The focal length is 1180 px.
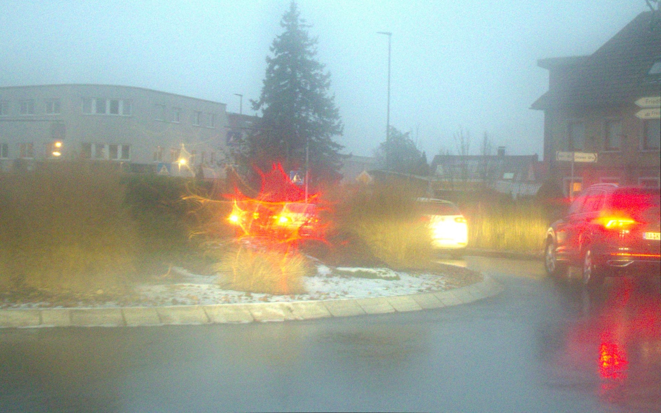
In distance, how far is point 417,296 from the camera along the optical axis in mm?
13920

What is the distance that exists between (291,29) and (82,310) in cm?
6899

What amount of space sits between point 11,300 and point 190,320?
179 centimetres

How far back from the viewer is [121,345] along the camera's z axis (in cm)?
1233

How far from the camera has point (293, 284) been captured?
13362 mm

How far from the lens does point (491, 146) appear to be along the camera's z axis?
150 ft

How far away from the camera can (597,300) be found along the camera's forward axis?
1775cm

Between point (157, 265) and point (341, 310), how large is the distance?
7.63ft

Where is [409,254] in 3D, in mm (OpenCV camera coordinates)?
(1239, 786, 17964)

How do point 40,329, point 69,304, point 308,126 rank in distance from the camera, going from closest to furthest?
point 40,329 < point 69,304 < point 308,126

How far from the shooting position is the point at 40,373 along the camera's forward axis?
485 inches

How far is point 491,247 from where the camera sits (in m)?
33.3

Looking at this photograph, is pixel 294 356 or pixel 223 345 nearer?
pixel 223 345

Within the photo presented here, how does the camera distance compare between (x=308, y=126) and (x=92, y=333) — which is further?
(x=308, y=126)

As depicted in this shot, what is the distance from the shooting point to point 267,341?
12.5 m

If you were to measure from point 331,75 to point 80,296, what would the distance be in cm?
6617

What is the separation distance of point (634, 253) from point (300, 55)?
207 feet

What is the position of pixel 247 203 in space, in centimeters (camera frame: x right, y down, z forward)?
(-163, 3, 2385)

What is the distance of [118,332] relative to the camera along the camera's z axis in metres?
11.6

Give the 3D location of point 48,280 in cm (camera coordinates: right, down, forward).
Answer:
(-296, 83, 1249)

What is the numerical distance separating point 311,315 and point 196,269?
2302 mm

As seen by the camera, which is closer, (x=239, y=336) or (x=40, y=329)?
(x=40, y=329)

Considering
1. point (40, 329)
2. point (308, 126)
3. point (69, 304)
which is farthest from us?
point (308, 126)
